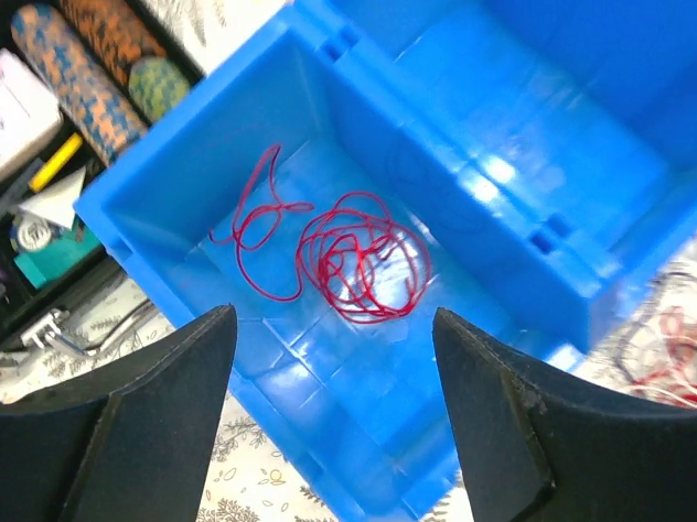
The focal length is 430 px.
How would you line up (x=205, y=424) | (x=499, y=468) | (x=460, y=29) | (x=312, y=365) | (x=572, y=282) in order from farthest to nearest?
(x=460, y=29), (x=312, y=365), (x=572, y=282), (x=205, y=424), (x=499, y=468)

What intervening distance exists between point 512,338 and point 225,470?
8.49 inches

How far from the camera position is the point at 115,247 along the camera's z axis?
20.6cm

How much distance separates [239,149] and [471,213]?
141 mm

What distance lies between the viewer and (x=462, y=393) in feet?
0.379

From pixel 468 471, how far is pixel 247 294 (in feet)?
0.735

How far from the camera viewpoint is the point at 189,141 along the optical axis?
0.221 m

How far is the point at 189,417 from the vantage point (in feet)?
0.339

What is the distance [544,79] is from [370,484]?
295mm

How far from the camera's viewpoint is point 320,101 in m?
0.267

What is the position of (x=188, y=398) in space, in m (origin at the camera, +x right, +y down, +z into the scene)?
(-0.039, 0.033, 0.103)

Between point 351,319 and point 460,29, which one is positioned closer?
point 351,319

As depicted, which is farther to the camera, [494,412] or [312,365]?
[312,365]

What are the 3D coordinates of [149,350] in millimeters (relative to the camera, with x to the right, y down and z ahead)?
(-46, 21, 99)

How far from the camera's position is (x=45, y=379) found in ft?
1.029

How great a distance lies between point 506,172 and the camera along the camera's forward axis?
0.645ft

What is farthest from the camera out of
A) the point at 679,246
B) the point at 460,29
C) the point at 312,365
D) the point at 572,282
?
the point at 460,29

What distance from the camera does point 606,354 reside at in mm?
288

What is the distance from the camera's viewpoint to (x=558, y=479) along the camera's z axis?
0.067 m

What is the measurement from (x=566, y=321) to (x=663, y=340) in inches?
4.75

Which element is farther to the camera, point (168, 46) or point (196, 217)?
point (168, 46)

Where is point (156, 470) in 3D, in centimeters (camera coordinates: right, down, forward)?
(-3.9, 4.2, 8.5)

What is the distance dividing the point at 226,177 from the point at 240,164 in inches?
0.49
